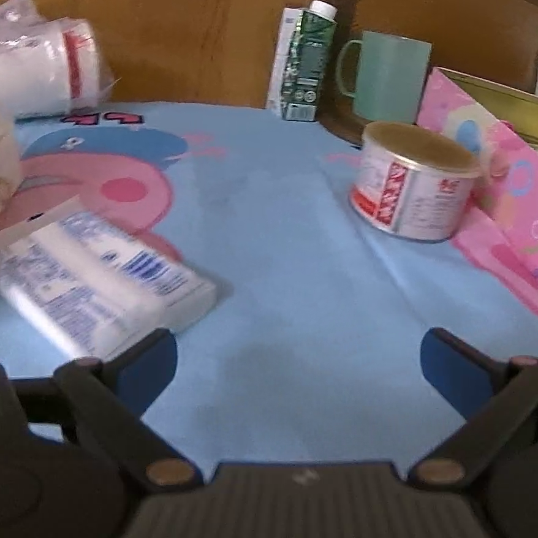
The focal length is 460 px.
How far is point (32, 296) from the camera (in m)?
0.169
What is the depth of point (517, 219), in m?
0.318
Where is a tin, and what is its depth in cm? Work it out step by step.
Location: (414, 185)
Edges: (360, 165), (467, 201)
Apparent size = √((467 − 360)² + (201 − 165)²) = 113 px
True size ≈ 7.5 cm
Distance from the camera = focal length × true size ÷ apparent size = 460 × 7.5 ÷ 113 = 30.5 cm
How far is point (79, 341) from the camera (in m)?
0.158
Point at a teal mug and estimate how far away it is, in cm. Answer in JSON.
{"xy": [390, 77], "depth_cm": 48.2}
